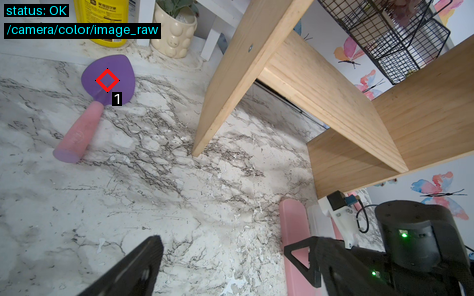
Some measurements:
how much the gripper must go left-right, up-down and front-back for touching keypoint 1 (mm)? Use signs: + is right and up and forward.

(-230, +61, +249)

